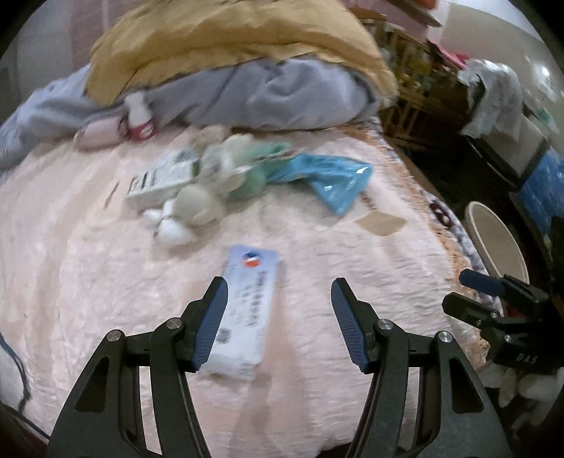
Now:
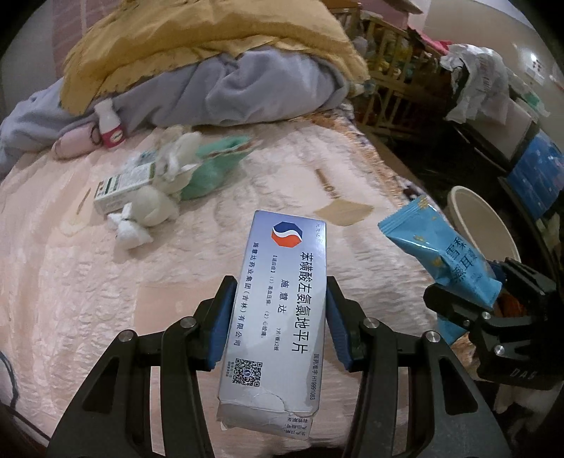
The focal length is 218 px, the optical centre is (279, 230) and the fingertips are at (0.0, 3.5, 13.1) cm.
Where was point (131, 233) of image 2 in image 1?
[175, 232]
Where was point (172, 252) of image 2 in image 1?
[218, 253]
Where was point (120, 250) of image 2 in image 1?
[160, 248]
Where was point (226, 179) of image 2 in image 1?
[268, 184]
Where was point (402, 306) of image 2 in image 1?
[432, 310]
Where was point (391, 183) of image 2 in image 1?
[419, 197]
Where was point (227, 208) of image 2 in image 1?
[272, 213]
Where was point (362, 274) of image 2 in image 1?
[400, 280]
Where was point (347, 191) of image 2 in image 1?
[381, 203]
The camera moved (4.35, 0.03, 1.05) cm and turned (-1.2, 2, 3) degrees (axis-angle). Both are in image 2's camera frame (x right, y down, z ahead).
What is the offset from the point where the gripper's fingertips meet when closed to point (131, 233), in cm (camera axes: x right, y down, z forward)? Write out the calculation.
In image 1: (175, 232)
Lens distortion: too large to triangulate
Estimated depth ≈ 19.3 cm
Right of the camera ≈ -15.7 cm
Down from the camera ≈ 0.4 cm
Offset = (right, down, depth) - fingertips = (-15.7, 0.4, 19.3) - (0.0, 3.5, 13.1) = (-15.7, -3.1, 6.2) cm
Between the fingers? no
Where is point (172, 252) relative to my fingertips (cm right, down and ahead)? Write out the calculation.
In image 1: (218, 253)
Lens distortion: too large to triangulate
Estimated depth ≈ 21.2 cm
Right of the camera ≈ -11.4 cm
Down from the camera ≈ 2.4 cm
Offset = (right, down, depth) - fingertips = (-11.4, 2.4, 21.2) - (0.0, 3.5, 13.1) = (-11.4, -1.1, 8.1) cm
Between the fingers? no
